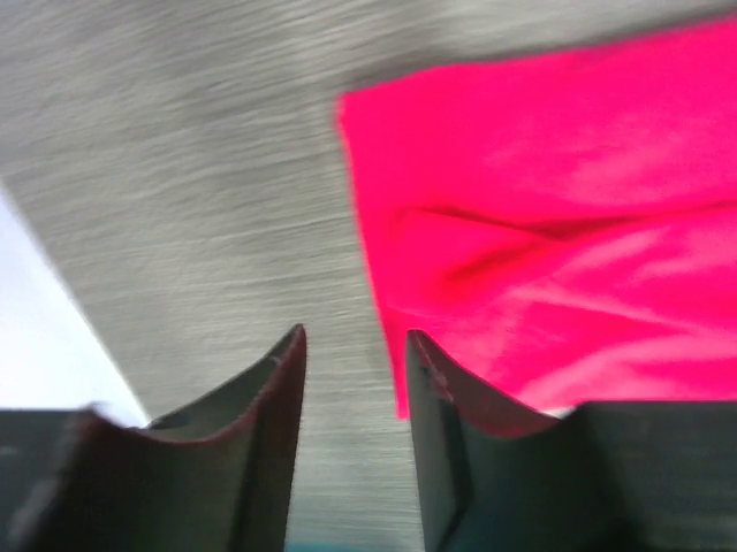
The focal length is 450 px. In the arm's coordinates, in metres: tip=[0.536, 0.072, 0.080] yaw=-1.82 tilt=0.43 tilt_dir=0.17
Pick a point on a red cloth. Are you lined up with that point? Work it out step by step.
Red cloth: pixel (546, 198)
Spot straight below the gripper: (383, 261)
Gap right in the picture ~ 0.062 m
Gap up in the picture ~ 0.033 m
Picture right, in the arm's axes = (cos(yaw), sin(yaw)) = (cos(-1.82), sin(-1.82)) = (-0.247, -0.969)
Picture up, in the arm's axes = (-sin(yaw), cos(yaw)) = (0.969, -0.247)
Move = gap right * picture right + gap up * picture up = 0.062 * (-0.247, -0.969) + 0.033 * (0.969, -0.247) = (0.017, -0.068) m
New position = tip + move = (0.536, 0.072) + (0.017, -0.068) = (0.553, 0.004) m
Length of the move = sqrt(0.017**2 + (-0.068)**2) = 0.070 m
Lined up (within 0.02 m)? 0.070 >= 0.02, so no
